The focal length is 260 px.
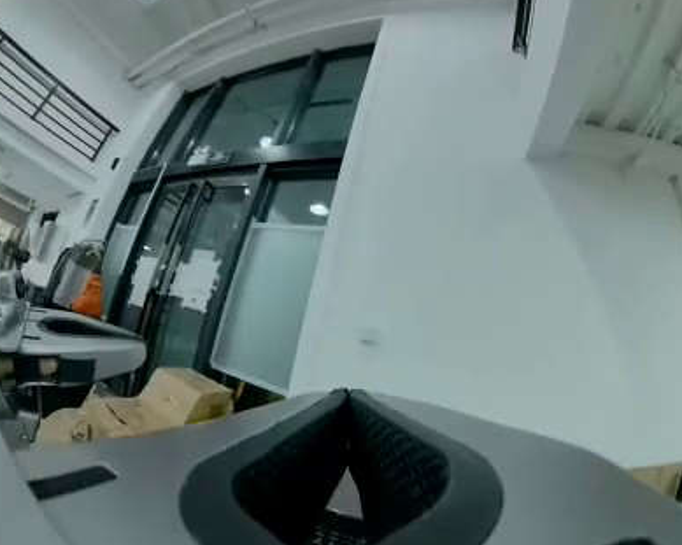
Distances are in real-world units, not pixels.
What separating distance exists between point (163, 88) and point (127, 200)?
2152mm

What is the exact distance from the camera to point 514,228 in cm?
121.4

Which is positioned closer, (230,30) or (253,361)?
(253,361)

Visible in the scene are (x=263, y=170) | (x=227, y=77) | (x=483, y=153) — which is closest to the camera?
(x=483, y=153)

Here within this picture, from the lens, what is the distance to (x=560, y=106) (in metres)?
0.921

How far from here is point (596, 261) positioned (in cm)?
102.4

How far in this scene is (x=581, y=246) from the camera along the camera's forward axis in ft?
3.519

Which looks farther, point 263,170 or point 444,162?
point 263,170

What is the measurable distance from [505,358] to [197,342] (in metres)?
2.162

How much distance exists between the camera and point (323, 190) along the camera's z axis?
216.3cm

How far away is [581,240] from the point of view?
42.49 inches

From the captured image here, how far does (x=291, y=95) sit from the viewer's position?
9.045ft

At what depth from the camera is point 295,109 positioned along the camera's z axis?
2.553 metres

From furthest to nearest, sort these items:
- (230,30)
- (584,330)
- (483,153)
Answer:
(230,30), (483,153), (584,330)

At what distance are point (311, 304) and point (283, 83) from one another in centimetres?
305.3

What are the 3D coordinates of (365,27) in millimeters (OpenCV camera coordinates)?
(259, -2831, 2374)

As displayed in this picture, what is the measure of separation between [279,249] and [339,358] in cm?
105.9

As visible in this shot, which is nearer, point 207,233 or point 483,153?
point 483,153

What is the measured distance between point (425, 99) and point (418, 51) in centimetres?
70.7

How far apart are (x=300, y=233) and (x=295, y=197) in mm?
433

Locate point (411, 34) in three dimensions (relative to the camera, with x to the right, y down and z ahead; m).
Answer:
(0.656, -2.292, 1.963)

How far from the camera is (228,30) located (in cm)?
276.3

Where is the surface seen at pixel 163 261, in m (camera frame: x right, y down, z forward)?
(-1.782, -0.097, 2.403)
